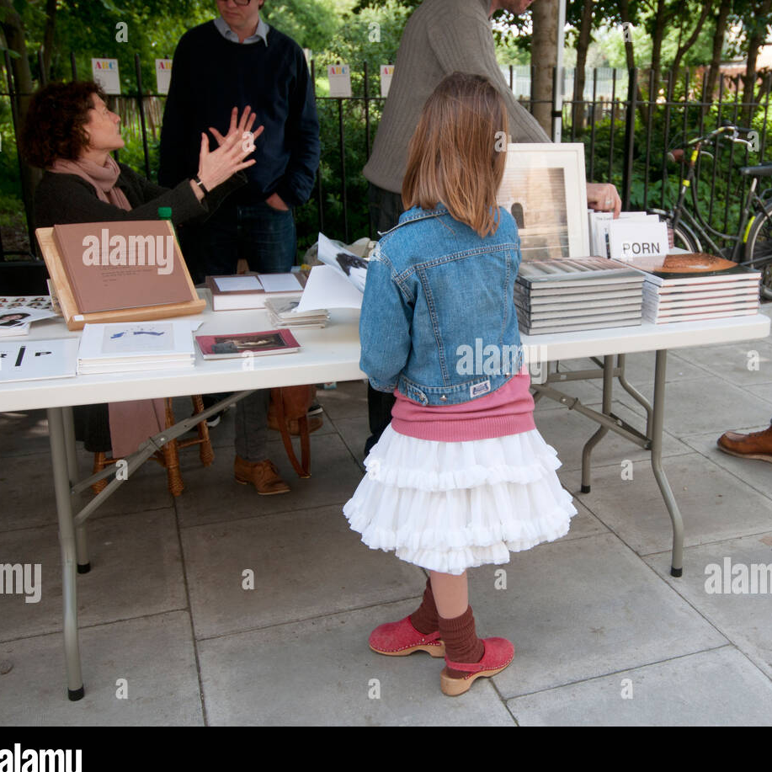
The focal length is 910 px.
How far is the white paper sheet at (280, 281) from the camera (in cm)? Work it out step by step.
Opposite edges: (261, 284), (299, 282)
Physical size ≈ 12.6 cm
Apparent size = √((299 - 261)² + (284 - 282)²) = 38 px
Depth = focal length · physical size / apparent size = 910 · 12.6 / 38 = 301.7 cm
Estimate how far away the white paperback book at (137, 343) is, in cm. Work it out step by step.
Opposite edges: (78, 349), (195, 344)
Physical size ≈ 28.4 cm
Apparent size = √((195 - 78)² + (349 - 344)²) = 117 px
Depth = focal length · physical size / apparent size = 910 · 28.4 / 117 = 220.9 cm
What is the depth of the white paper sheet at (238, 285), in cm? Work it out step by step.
Opposite edges: (215, 285), (260, 282)
Physical size ≈ 14.4 cm
Apparent size = √((260 - 215)² + (285 - 282)²) = 45 px
Depth = focal length · physical size / apparent size = 910 · 14.4 / 45 = 291.2 cm
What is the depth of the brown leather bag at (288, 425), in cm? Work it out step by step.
Opposite edges: (299, 385), (299, 477)
Physical size ≈ 35.7 cm
Apparent size = 477 - 385 = 92 px
Depth = focal length · physical size / apparent size = 910 · 35.7 / 92 = 353.1 cm
